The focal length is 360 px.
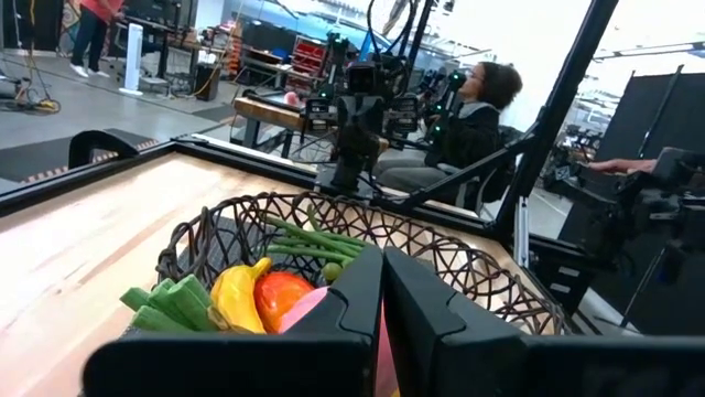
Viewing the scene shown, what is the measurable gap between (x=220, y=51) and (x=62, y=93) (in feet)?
6.892

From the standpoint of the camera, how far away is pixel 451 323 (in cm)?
6.2

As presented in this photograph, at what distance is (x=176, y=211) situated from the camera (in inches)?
19.92

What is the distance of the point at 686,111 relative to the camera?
233.8 cm

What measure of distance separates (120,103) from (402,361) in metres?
5.024

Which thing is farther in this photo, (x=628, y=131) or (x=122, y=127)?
(x=122, y=127)

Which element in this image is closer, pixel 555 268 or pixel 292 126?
pixel 555 268

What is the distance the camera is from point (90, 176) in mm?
507

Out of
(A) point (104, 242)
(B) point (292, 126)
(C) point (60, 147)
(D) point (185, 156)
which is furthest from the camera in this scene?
(C) point (60, 147)

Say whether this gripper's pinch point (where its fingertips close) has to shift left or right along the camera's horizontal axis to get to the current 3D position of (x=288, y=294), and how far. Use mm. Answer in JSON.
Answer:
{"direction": "left", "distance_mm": 64}

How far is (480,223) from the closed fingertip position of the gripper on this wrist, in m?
0.751

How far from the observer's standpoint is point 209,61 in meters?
5.246

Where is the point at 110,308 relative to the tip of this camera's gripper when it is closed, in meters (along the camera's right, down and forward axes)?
(-0.224, 0.074, 0.199)

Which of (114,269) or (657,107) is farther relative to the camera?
(657,107)

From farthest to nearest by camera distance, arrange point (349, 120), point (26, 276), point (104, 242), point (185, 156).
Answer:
point (185, 156) → point (349, 120) → point (104, 242) → point (26, 276)

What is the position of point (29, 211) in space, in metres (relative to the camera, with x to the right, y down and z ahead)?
(-0.375, 0.011, 0.407)

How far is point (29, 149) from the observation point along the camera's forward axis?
7.987 feet

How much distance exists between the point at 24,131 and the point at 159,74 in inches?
106.40

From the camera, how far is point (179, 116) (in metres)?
4.258

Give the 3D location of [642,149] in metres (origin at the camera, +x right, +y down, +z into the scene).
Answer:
(2.149, -0.387, 2.631)

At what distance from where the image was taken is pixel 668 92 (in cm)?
254.8

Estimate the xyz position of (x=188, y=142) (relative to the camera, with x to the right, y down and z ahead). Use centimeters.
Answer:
(-35.5, -12.5, 76.0)

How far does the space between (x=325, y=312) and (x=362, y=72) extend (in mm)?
586

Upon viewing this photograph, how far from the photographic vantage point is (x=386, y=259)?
9.4cm

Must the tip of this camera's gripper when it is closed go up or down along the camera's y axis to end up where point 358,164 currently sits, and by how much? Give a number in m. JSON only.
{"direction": "up", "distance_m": 0.095}

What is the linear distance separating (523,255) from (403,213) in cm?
25.1

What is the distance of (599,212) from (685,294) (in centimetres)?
207.3
